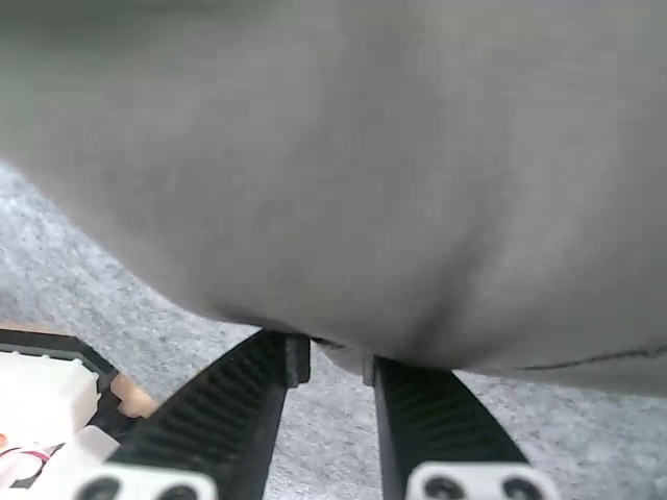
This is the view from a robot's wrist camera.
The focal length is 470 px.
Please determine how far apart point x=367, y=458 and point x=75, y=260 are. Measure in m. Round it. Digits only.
0.11
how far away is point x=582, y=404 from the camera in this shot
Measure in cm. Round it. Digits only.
11
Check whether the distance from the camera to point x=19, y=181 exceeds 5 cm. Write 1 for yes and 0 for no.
1
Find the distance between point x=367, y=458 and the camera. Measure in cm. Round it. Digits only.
16
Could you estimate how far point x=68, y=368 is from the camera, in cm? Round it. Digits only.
17
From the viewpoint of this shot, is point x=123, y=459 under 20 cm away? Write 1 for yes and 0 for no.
1
